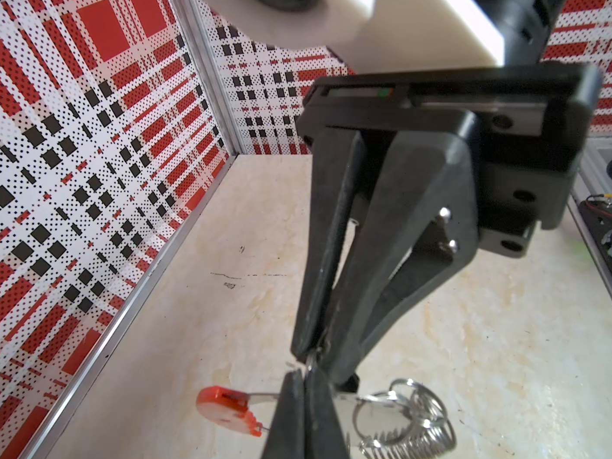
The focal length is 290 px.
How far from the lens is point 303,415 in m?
0.078

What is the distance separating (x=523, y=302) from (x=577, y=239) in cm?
15.1

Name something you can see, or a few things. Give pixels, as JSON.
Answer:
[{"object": "keyring", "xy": [226, 408]}]

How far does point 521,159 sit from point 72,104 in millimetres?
576

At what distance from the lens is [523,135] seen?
0.091 meters

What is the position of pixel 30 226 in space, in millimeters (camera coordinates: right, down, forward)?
(-388, -5, 411)

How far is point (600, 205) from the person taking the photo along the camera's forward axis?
1.558 feet

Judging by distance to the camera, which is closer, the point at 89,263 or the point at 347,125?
the point at 347,125

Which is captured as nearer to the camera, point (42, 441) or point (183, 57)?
point (42, 441)

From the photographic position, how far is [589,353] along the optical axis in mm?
360

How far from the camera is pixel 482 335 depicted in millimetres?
394

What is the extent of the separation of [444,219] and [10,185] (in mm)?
522

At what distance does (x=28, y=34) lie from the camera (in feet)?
1.241

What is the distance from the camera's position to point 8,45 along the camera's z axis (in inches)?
14.18

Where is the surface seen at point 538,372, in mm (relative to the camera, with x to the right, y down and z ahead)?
(278, 160, 357)

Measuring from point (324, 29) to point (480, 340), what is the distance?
0.436 meters

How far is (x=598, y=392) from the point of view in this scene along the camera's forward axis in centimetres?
33.5

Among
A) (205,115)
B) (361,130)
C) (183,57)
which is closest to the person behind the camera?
(361,130)
